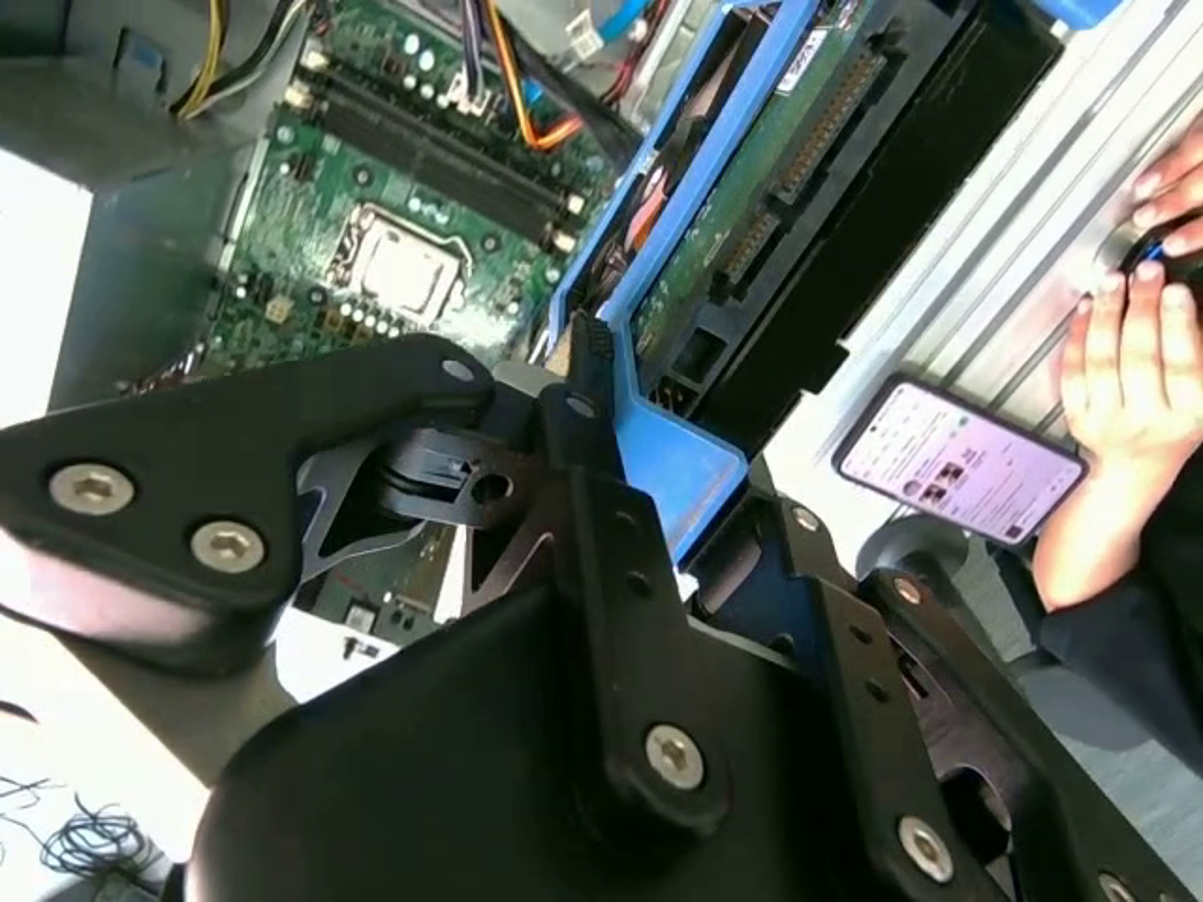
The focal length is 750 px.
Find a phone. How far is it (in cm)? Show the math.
Pixel: (925, 450)
Endpoints: (936, 516), (985, 412)
Span in the image = √((985 − 936)² + (516 − 412)²) = 115 px
Actual span ≈ 7.9 cm
Depth = focal length × actual span ÷ span in the image = 750 × 7.9 ÷ 115 = 51.5 cm
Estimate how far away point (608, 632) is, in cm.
7.3
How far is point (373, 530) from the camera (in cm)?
10.4
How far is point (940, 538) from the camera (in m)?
0.526
